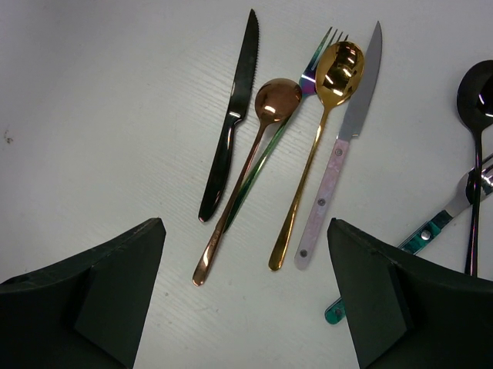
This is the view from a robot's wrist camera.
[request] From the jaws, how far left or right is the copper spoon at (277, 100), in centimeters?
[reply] 2.9 cm right
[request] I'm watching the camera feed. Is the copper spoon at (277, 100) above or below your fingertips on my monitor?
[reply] above
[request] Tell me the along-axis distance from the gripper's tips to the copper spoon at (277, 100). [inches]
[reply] about 6.0 in
